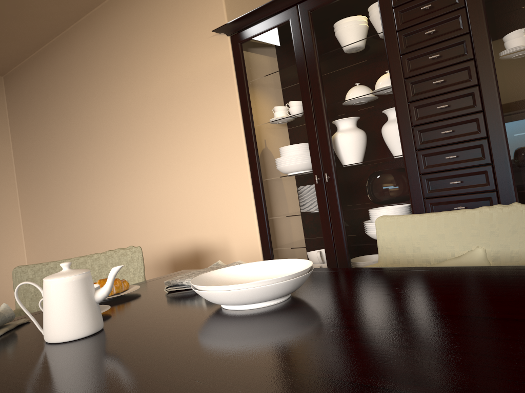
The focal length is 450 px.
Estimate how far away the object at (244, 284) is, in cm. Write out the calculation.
Opposite edges: (191, 286), (313, 269)
True size ≈ 28.3 cm
Size in pixels = √((313 - 191)² + (286 - 269)²) = 123 px
Depth = focal length × true size / size in pixels = 450 × 28.3 / 123 = 103.5 cm
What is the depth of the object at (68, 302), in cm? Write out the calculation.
Opposite edges: (14, 294), (109, 294)
True size ≈ 20.5 cm
Size in pixels = 109 - 14 = 95 px
Depth = focal length × true size / size in pixels = 450 × 20.5 / 95 = 97.1 cm
